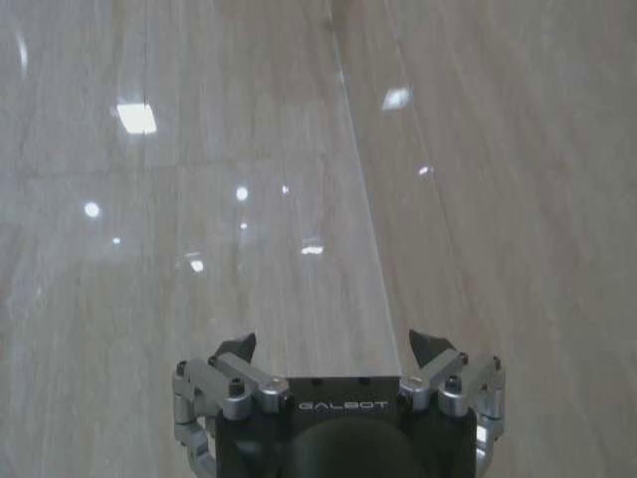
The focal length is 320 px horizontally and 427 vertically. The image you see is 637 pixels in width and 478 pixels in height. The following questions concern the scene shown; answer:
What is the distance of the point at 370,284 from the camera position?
680mm

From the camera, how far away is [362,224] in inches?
28.59

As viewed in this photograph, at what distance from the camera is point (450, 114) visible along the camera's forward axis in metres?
0.464

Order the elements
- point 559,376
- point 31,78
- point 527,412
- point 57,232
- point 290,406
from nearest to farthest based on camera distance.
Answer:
point 290,406
point 559,376
point 527,412
point 57,232
point 31,78

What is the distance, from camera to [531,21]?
32.0 cm

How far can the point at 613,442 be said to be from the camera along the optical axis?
0.279 meters

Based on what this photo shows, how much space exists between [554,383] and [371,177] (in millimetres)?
511

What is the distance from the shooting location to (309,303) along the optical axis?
25.53 inches

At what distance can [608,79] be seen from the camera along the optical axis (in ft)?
0.846

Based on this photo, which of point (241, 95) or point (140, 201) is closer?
point (140, 201)

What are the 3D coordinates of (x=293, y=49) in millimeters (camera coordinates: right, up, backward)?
(-73, 389, -850)

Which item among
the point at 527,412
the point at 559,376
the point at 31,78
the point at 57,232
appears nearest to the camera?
the point at 559,376

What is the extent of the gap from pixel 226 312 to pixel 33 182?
0.440m

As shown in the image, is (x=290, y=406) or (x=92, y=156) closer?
(x=290, y=406)

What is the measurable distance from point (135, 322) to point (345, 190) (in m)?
0.475

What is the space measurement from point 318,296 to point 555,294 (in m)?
0.416

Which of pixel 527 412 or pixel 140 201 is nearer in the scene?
pixel 527 412

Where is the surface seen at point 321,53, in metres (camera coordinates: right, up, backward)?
(0.004, 0.387, -0.864)

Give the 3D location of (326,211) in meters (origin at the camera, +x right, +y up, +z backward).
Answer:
(0.014, 0.056, -0.724)

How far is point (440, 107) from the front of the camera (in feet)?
1.589

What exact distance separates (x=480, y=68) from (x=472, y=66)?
0.051 ft

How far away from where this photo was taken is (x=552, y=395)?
0.334 metres

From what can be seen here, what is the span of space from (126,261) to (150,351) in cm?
14.6
